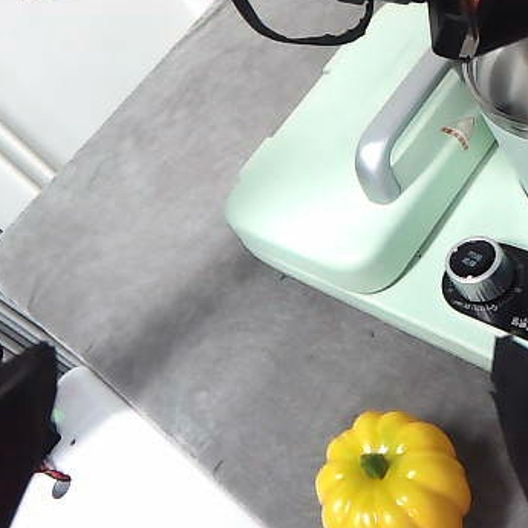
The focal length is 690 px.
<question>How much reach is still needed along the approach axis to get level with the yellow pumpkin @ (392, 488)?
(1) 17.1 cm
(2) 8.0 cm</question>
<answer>(1)</answer>
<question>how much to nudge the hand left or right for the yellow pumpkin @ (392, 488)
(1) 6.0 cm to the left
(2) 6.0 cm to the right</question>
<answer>(2)</answer>
